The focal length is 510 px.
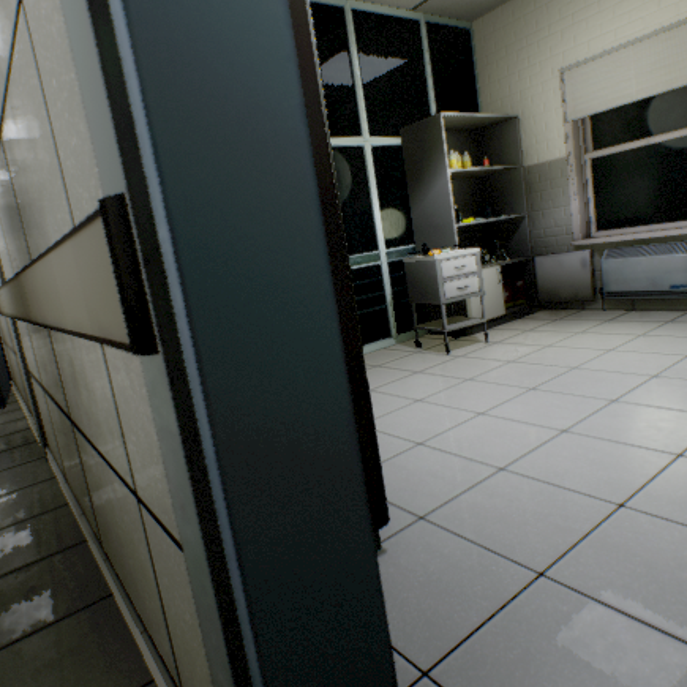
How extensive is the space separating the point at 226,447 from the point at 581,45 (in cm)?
570

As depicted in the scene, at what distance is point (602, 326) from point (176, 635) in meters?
4.46

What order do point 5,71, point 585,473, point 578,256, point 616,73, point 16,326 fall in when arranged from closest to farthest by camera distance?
point 5,71, point 585,473, point 16,326, point 616,73, point 578,256

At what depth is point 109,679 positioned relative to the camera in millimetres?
1406

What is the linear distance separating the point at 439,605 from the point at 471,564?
0.21m

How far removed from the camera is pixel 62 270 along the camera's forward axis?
0.90 meters

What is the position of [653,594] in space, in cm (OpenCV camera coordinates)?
(84, 68, 142)

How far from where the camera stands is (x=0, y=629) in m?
1.69

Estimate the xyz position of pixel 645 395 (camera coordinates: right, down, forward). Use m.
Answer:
(1.65, 0.28, 2.82)

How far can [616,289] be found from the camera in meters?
4.99

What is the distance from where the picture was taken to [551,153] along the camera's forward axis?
5.29 m

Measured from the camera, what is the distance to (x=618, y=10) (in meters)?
4.49

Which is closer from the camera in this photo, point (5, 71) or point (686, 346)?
point (5, 71)

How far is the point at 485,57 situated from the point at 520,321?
9.83 feet

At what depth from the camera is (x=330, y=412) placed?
2.20 ft

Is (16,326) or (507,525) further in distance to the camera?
(16,326)

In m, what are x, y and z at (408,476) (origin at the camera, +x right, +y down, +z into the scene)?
(0.29, 0.60, 2.32)

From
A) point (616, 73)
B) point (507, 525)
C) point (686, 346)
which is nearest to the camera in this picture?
point (507, 525)

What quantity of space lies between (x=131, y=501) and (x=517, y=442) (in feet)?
6.14

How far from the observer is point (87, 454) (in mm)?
1650

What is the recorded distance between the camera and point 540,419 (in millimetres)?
2720

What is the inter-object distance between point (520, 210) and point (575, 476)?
4.08 m

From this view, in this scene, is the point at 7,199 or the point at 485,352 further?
the point at 485,352
